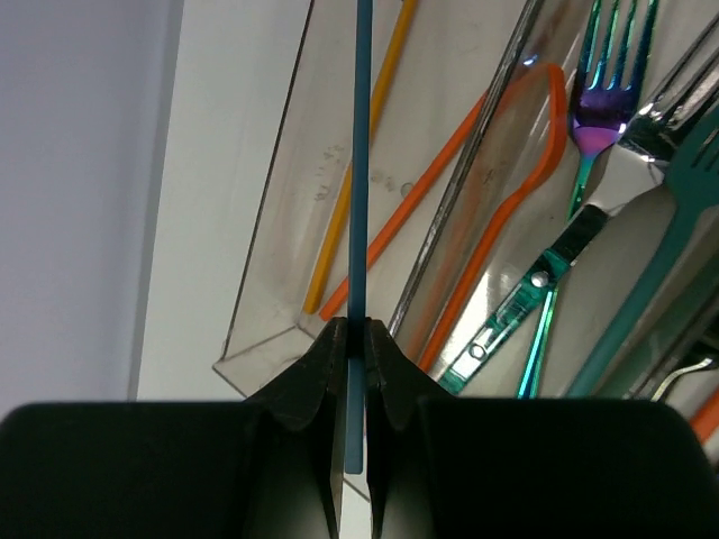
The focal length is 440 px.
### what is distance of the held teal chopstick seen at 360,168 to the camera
It's 13.7 centimetres away.

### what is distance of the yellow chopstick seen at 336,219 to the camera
It's 24.3 centimetres away.

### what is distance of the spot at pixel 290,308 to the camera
It's 27.9 centimetres away.

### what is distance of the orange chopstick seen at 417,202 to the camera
It's 21.8 centimetres away.

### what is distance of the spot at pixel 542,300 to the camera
It's 18.6 centimetres away.

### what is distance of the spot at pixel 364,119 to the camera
It's 13.5 centimetres away.

